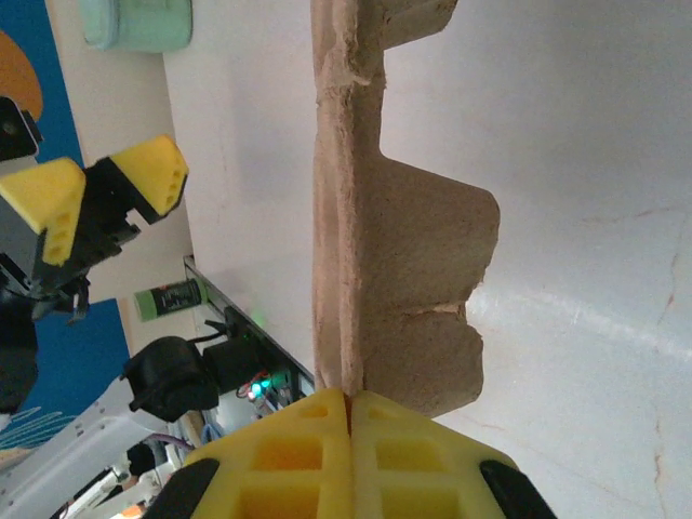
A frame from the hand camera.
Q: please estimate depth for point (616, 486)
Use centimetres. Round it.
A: Approximately 20 cm.
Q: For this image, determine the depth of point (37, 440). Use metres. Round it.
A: Approximately 0.70 m.
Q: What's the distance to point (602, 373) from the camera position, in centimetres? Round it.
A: Approximately 19 cm.
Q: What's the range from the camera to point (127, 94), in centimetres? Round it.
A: Approximately 66 cm.
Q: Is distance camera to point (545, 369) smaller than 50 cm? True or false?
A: True.
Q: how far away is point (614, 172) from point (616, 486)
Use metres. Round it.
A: Approximately 0.14 m.
